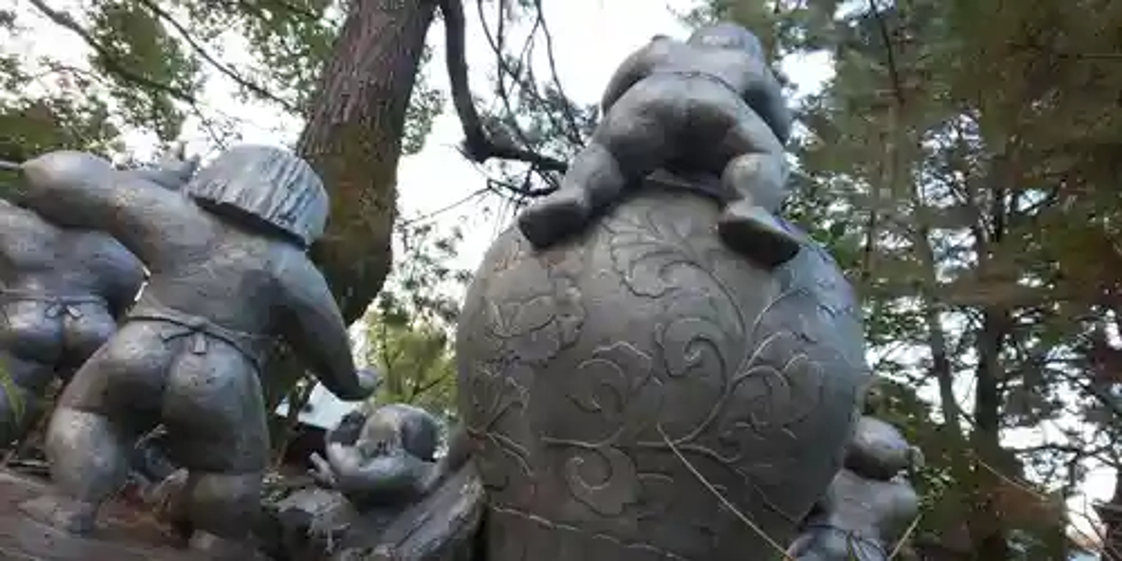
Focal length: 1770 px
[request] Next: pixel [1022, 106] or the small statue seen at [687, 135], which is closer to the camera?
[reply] The small statue seen at [687, 135] is in front.
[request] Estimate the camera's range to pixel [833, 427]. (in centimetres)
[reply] Roughly 457 cm.
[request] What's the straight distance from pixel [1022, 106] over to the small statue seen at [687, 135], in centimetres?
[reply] Looks like 201 cm.
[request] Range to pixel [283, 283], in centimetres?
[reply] Depth: 479 cm.
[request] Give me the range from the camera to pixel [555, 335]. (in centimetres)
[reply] 452 cm or so.
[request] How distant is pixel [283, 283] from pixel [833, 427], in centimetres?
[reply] They're about 152 cm apart.
